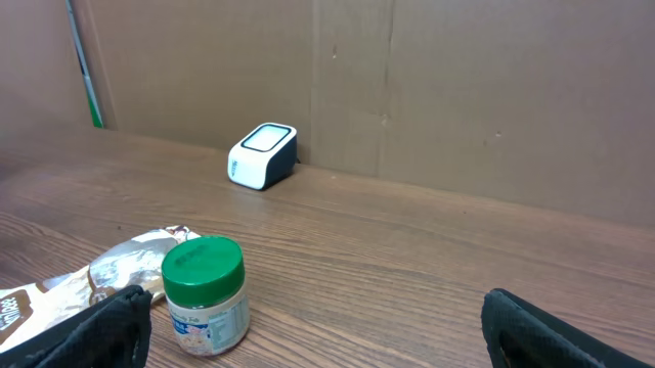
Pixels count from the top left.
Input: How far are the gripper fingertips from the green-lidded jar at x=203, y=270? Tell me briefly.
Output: Something like 19.9 cm.
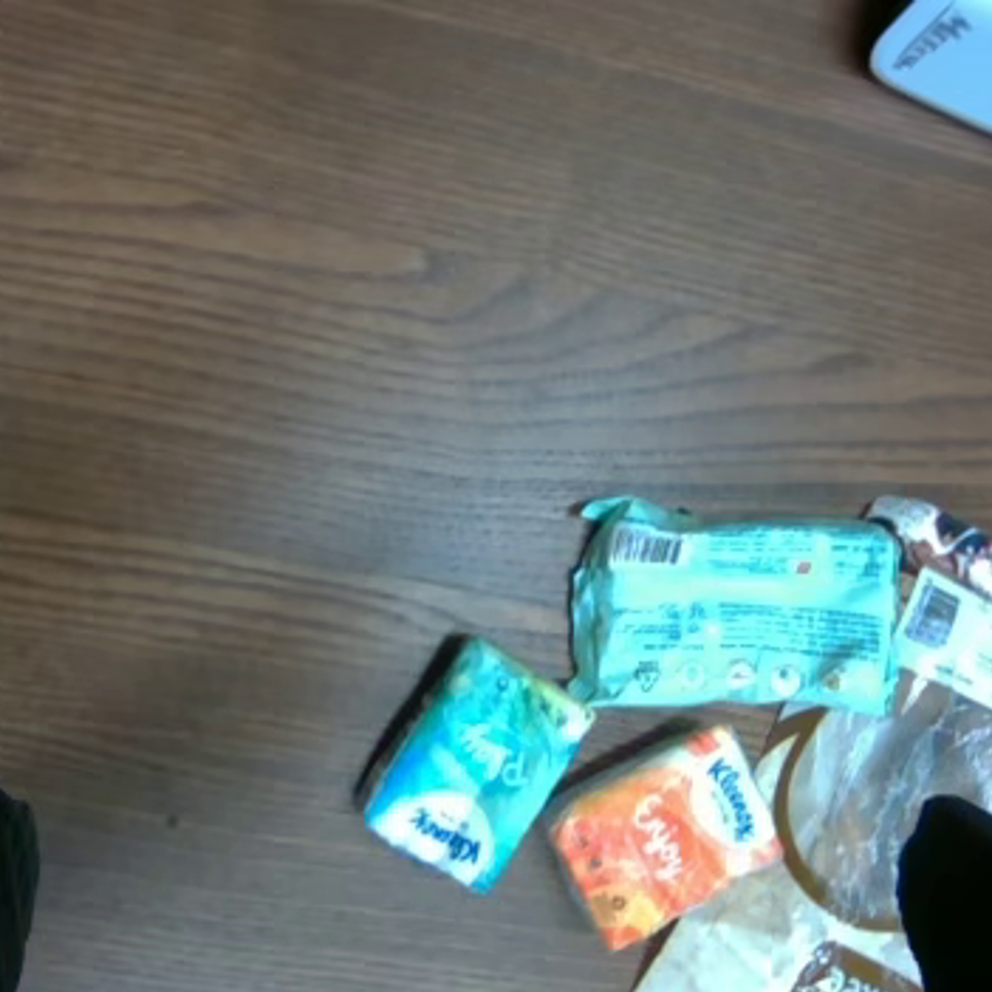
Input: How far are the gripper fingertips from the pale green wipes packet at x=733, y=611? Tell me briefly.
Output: Something like 25.6 cm.
